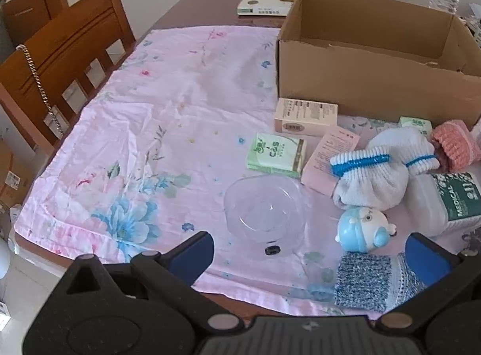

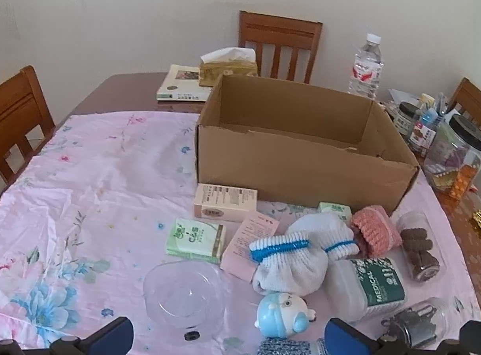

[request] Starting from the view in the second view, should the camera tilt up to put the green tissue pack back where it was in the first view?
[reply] No.
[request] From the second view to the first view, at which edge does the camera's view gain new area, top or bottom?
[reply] Bottom.
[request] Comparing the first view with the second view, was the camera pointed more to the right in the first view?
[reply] No.
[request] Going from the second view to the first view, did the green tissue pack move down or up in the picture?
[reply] Up.
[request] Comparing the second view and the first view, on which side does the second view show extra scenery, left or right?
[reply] Right.
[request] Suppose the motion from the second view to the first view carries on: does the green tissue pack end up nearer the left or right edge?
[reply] Right.
